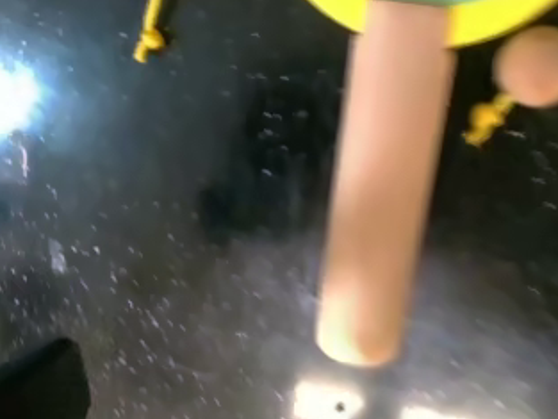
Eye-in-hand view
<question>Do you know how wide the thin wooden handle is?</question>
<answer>14 mm</answer>
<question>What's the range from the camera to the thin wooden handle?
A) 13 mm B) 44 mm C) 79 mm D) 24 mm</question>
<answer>C</answer>
